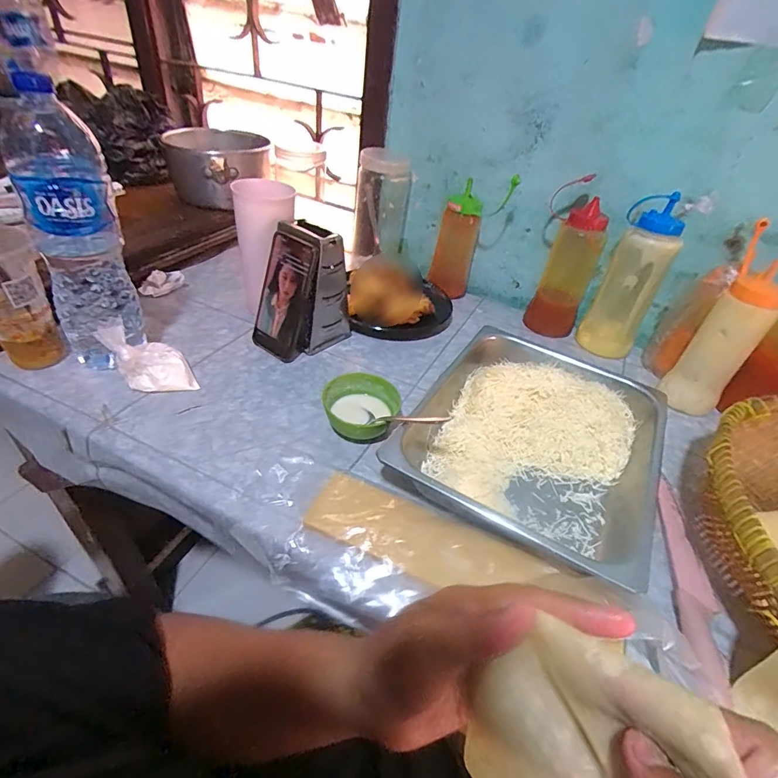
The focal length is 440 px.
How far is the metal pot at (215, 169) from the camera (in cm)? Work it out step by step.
Edge pixels: (162, 150), (270, 150)
True size ≈ 20.7 cm
Size in pixels = 270 - 162 = 108 px
Distance from the camera = focal length × true size / size in pixels = 440 × 20.7 / 108 = 84.3 cm
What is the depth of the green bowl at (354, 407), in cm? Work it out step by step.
Edge pixels: (321, 401), (401, 401)
True size ≈ 9.9 cm
Size in pixels = 401 - 321 = 80 px
Distance from the camera = focal length × true size / size in pixels = 440 × 9.9 / 80 = 54.5 cm
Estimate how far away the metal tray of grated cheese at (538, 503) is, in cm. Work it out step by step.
Edge pixels: (378, 448), (651, 557)
True size ≈ 35.5 cm
Size in pixels = √((651 - 378)² + (557 - 448)²) = 294 px
Distance from the camera = focal length × true size / size in pixels = 440 × 35.5 / 294 = 53.1 cm
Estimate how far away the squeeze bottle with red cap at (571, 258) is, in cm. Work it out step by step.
Edge pixels: (597, 197), (542, 336)
True size ≈ 25.2 cm
Size in pixels = √((597 - 542)² + (336 - 197)²) = 149 px
Distance from the camera = focal length × true size / size in pixels = 440 × 25.2 / 149 = 74.4 cm
